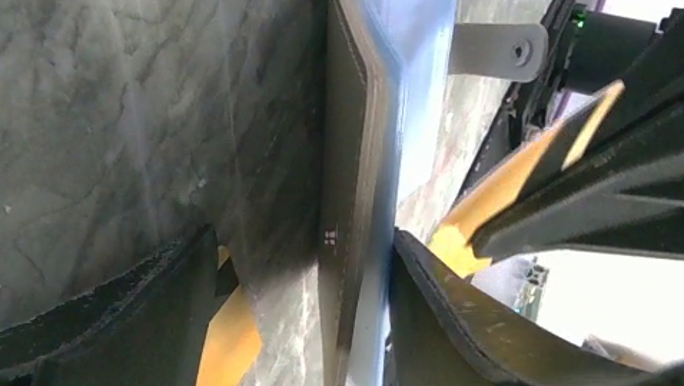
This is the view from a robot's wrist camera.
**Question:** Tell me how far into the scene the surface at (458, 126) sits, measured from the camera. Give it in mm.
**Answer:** 326 millimeters from the camera.

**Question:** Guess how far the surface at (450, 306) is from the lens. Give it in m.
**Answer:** Somewhere near 0.09 meters.

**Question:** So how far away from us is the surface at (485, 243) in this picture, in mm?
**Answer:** That's 171 millimeters.

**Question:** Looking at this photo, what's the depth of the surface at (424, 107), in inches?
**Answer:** Looks like 9 inches.

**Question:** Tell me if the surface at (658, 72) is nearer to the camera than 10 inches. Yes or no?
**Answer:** Yes.

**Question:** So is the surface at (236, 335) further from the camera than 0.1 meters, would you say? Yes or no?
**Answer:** Yes.

